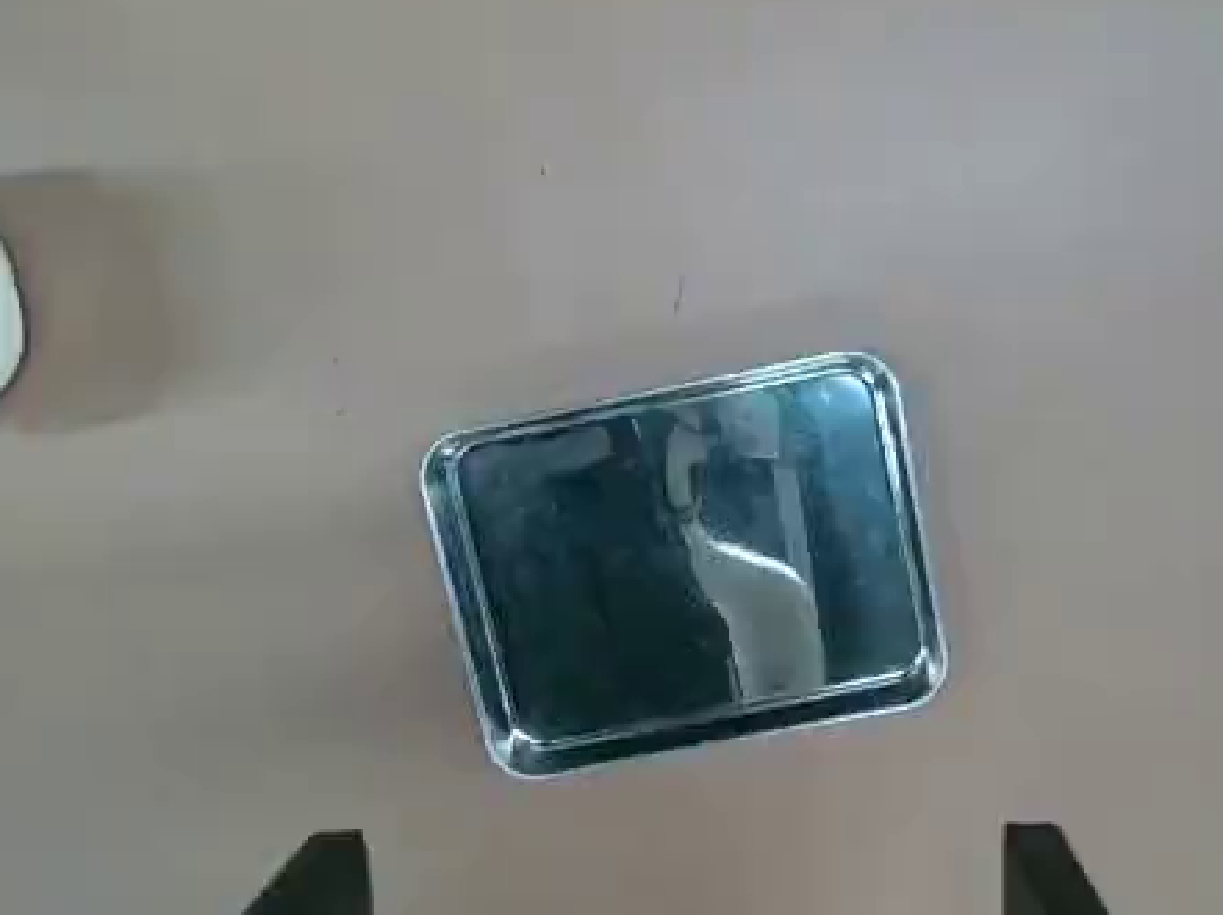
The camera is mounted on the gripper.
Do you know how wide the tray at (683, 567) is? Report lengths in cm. 27 centimeters
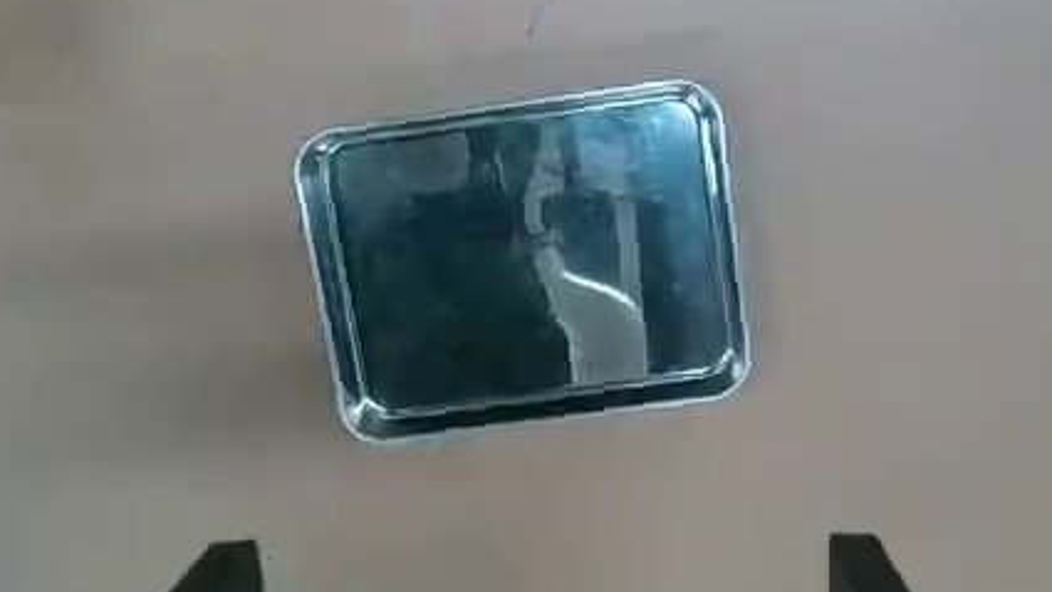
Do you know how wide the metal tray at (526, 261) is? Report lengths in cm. 27 centimeters
